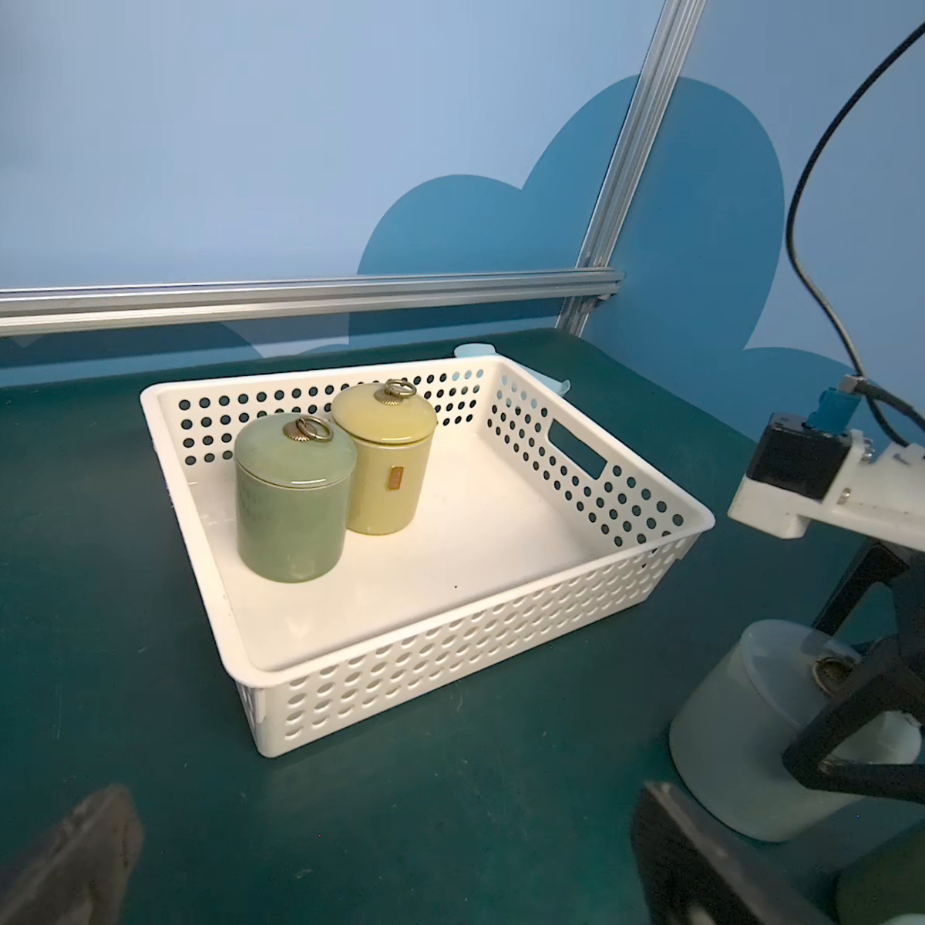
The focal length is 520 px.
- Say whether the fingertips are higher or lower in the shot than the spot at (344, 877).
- higher
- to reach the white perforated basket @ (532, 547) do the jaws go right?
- yes
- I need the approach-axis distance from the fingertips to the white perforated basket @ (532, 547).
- 11.6 inches
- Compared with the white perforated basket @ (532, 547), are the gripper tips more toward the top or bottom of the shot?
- bottom
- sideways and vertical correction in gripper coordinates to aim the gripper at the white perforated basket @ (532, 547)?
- 4.6 inches to the right and 5.2 inches down
